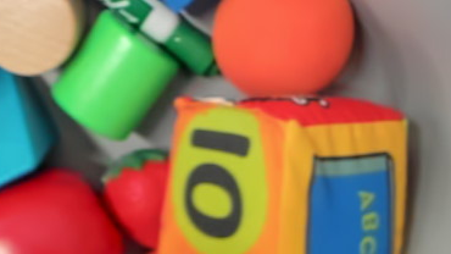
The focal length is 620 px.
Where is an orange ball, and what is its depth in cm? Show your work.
Pixel: (283, 22)
Endpoints: (215, 28), (354, 28)
Apparent span = 354 - 215 = 139 px
Physical span ≈ 5.8 cm
Distance from the camera = focal length · physical span / apparent span = 620 · 5.8 / 139 = 25.9 cm
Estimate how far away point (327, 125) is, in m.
0.232
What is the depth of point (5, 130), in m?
0.276
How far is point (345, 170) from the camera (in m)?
0.237
